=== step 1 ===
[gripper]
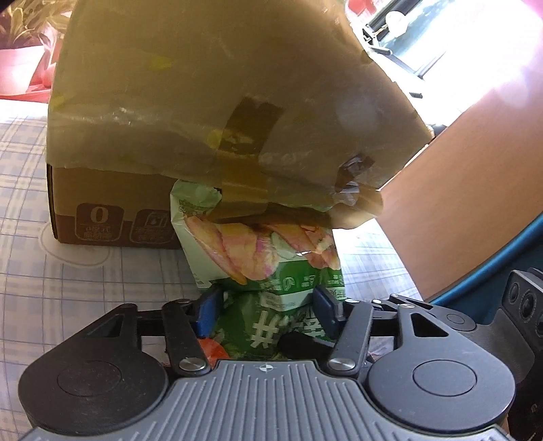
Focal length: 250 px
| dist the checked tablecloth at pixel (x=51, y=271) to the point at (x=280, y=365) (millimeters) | 177 |
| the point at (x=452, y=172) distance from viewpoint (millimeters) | 455 |
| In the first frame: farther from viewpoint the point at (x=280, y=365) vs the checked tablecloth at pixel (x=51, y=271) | checked tablecloth at pixel (x=51, y=271) |
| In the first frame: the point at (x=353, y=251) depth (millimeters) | 405 |
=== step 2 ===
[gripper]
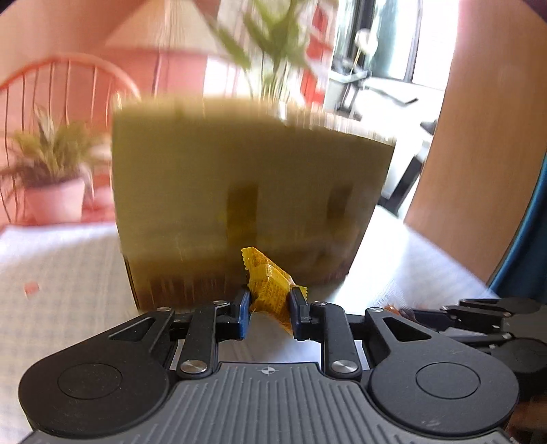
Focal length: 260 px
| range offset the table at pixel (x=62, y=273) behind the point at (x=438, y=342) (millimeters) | 201 |
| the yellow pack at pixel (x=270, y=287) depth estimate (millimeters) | 131 |
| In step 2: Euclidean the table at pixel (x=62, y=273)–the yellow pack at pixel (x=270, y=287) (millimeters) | 314 |
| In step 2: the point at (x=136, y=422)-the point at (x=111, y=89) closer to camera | point at (x=136, y=422) |
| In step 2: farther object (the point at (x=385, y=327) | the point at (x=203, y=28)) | point at (x=203, y=28) |
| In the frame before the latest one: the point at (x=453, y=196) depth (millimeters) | 454 |
